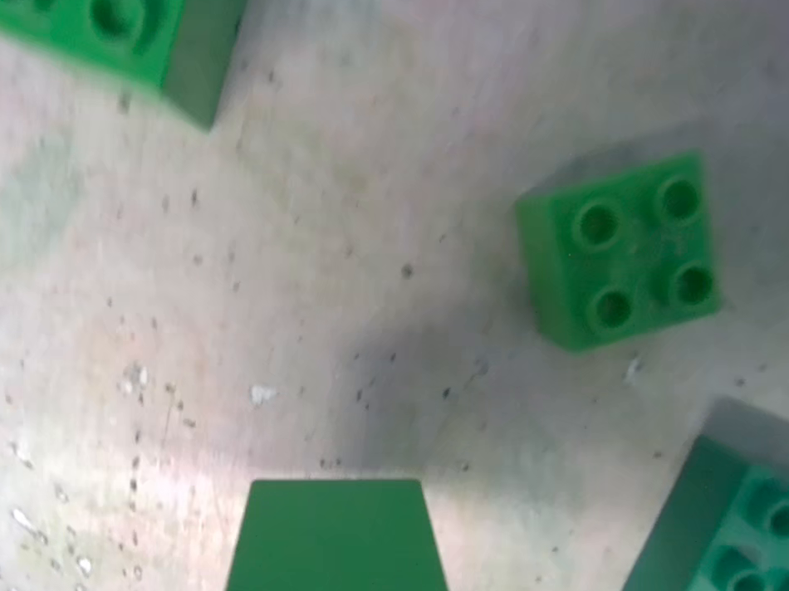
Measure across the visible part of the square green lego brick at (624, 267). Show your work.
True span ≈ 3.1 cm
Edges: (604, 179), (640, 334)
Span in pixels = √((640 − 604)² + (334 − 179)²) = 159 px
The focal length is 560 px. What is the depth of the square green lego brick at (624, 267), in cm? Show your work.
Distance from the camera = focal length × true span / span in pixels = 560 × 3.1 / 159 = 10.9 cm
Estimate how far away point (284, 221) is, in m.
0.131
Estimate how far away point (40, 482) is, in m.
0.143
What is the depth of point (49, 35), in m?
0.092
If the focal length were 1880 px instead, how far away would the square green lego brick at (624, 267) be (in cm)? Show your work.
Distance from the camera = focal length × true span / span in pixels = 1880 × 3.1 / 159 = 36.7 cm
